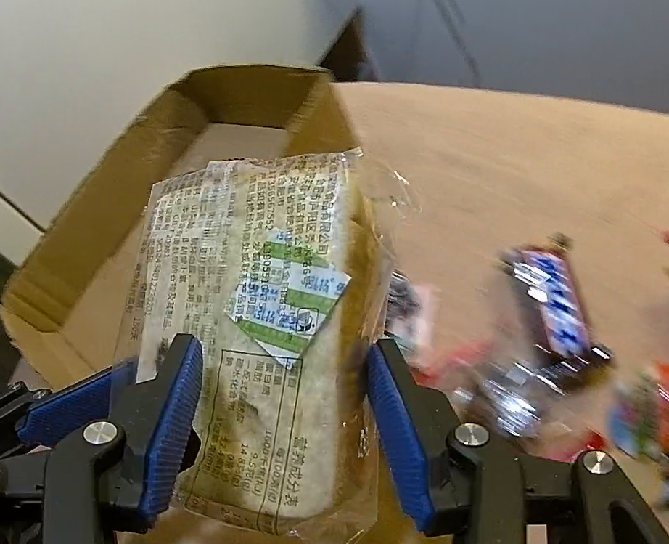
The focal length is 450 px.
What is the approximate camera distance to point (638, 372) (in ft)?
0.582

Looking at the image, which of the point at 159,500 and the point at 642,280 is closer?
the point at 159,500

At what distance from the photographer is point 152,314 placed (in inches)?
5.46

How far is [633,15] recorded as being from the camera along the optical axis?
46.7 centimetres

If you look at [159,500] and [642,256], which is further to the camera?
[642,256]

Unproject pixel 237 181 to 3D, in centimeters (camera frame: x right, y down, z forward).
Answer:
(-3.0, -2.8, 13.7)

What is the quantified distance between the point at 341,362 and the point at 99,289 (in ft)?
0.920

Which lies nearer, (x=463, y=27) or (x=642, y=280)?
(x=642, y=280)

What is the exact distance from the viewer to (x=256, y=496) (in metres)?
0.107

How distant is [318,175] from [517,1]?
25.17 inches

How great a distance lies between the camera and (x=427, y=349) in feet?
0.730

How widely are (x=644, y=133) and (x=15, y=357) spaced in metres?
0.681

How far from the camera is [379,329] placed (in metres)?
0.131

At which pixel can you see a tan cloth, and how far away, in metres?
(602, 169), 0.236 metres

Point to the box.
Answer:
[145,184]

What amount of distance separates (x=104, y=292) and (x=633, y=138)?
401 millimetres

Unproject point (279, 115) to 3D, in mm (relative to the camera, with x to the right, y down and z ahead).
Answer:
(-42, -124, 338)

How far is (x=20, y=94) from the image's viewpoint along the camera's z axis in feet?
0.939

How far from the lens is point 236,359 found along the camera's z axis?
122 mm
